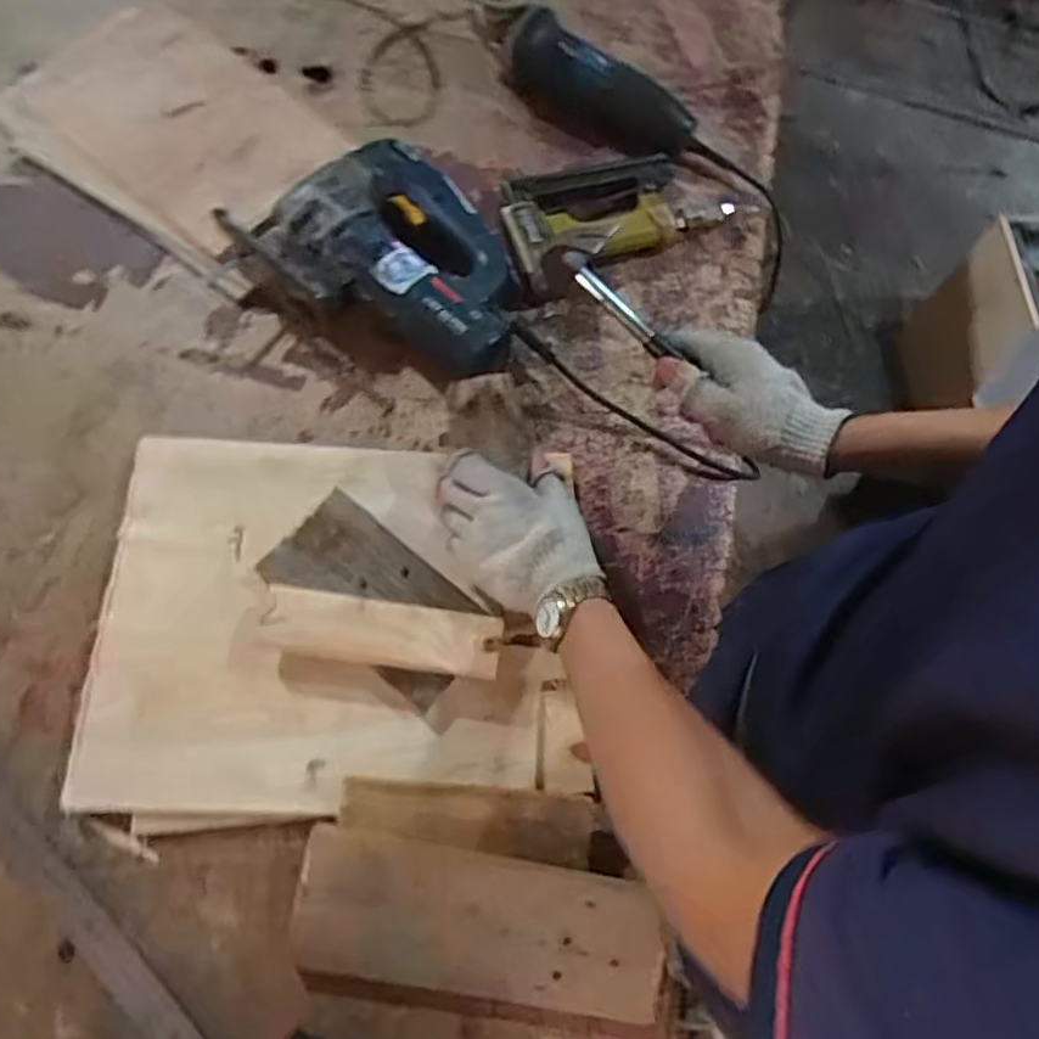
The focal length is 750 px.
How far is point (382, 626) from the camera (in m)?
0.57
